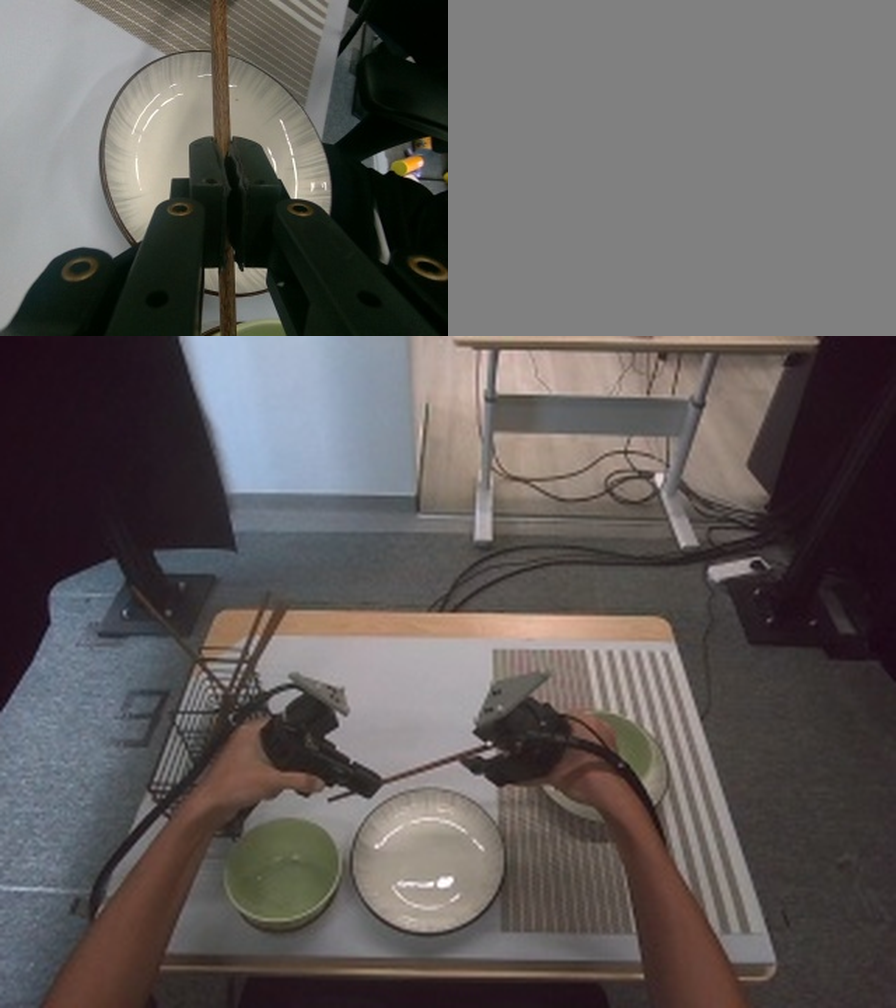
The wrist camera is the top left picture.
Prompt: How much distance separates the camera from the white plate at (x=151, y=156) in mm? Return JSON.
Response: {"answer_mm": 217}

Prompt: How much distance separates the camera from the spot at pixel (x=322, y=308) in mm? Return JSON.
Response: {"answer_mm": 54}

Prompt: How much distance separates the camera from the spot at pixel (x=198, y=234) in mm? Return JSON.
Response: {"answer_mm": 66}

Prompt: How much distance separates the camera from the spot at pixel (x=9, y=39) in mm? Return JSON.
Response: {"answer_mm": 208}

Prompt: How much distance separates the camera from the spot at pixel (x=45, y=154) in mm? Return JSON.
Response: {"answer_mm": 197}

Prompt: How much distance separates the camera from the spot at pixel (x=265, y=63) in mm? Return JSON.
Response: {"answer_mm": 321}

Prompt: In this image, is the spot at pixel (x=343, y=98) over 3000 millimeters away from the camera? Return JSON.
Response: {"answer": false}

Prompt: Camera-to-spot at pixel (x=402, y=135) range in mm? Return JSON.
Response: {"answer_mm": 466}

